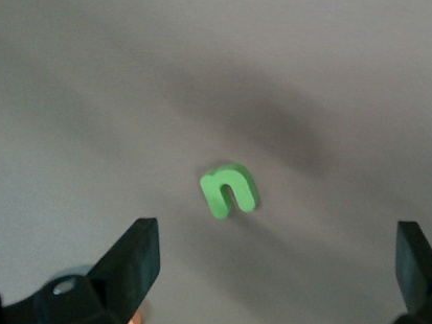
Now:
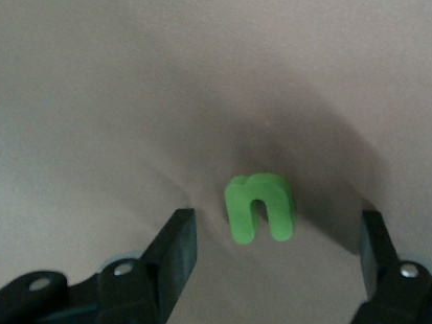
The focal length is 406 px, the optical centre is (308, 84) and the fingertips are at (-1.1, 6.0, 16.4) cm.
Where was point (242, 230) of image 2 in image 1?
[218, 208]
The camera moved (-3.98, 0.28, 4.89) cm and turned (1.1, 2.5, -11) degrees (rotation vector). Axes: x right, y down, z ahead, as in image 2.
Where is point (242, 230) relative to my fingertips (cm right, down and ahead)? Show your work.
In image 1: (218, 208)
Lens distortion: small
With the camera's turn undone = (218, 208) rotated by (-1.1, -2.5, 11) degrees = (175, 197)
Disparity in x = 175 − 242 = -67 px
Pixels from centre = 175 − 308 = -133 px
Depth = (focal length × move right − pixels from centre × move ahead) ÷ disparity = (406 × (-3.98) − (-133) × 4.89) ÷ (-67) = (-1615.88 − (-650.37)) ÷ (-67) = -965.51 ÷ (-67) = 14.4 cm
Right of the camera = (x − centre x) × depth ÷ focal length = (242 − 308) × 14.4 ÷ 406 = -2.3 cm
Down from the camera = (y − centre y) × depth ÷ focal length = (230 − 84) × 14.4 ÷ 406 = 5.2 cm
From the fingertips = (right, down, depth) − fingertips = (-2.3, 5.2, 14.4) − (-1.1, 6.0, 16.4) = (-1.2, -0.8, -2.0) cm
Would the fingertips close on that exact spot? yes
